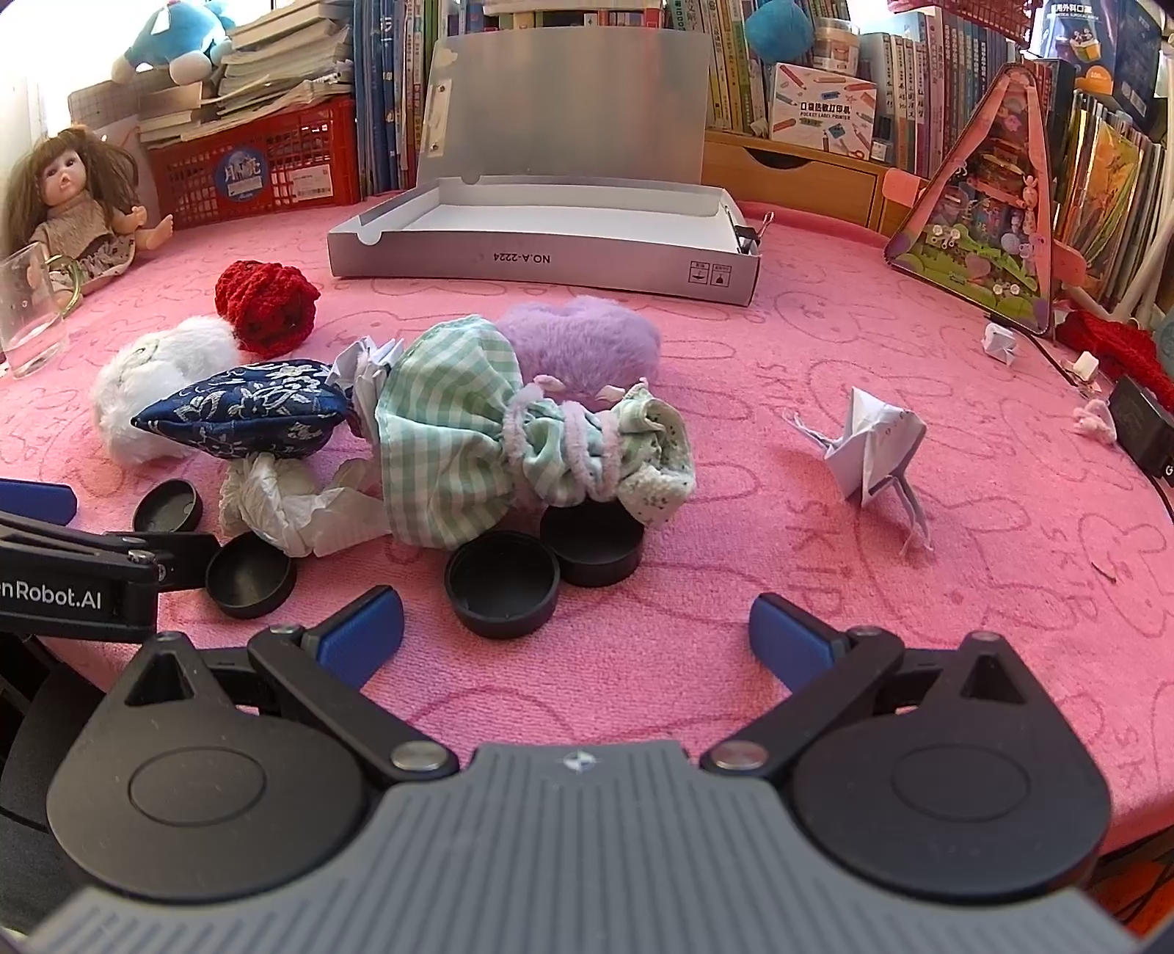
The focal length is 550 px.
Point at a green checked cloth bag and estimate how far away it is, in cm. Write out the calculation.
Pixel: (470, 445)
Edges: (380, 441), (673, 408)
Size in the image = sqrt((673 - 380)**2 + (441 - 408)**2) = 295 px
True size ~ 8.8 cm
Depth = focal length * true size / size in the image = 550 * 8.8 / 295 = 16.4 cm
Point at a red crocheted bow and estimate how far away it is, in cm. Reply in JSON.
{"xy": [266, 299], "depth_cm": 25.0}
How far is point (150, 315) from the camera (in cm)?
33.5
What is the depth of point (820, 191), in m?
0.51
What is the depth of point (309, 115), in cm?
50.3
